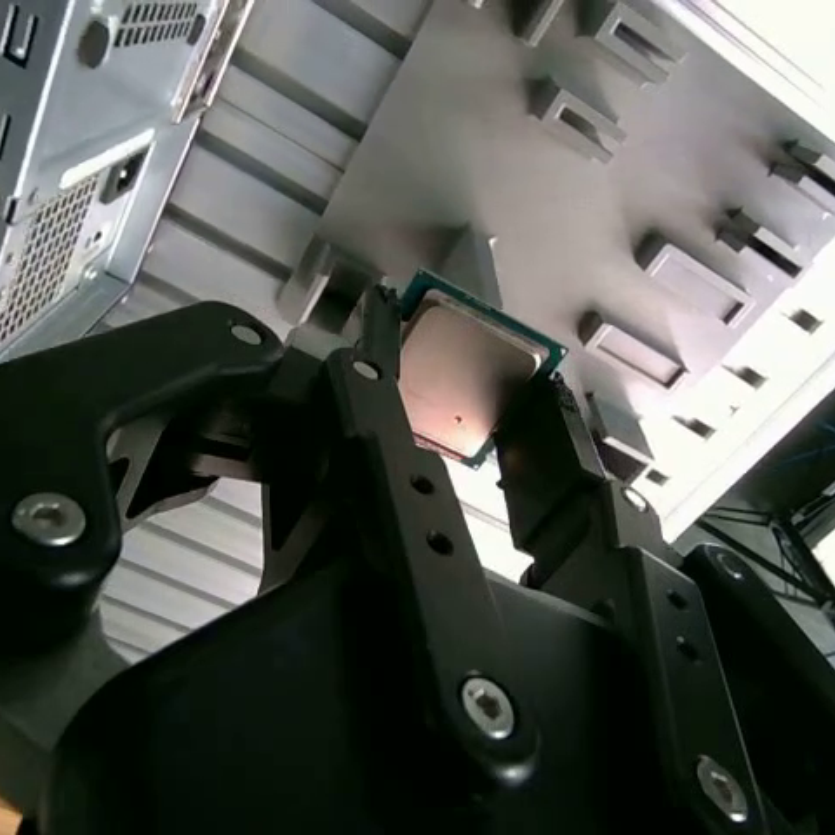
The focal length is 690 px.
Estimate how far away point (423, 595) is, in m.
0.072
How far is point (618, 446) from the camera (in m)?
0.350
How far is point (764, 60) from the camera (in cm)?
29.2
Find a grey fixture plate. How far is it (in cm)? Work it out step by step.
Pixel: (456, 155)
Edge pixels: (398, 74), (781, 291)
Apparent size = √((781 - 398)² + (291 - 74)²) = 440 px
Actual size ≈ 21.5 cm
Distance from the camera = focal length · actual size / apparent size = 690 · 21.5 / 440 = 33.7 cm
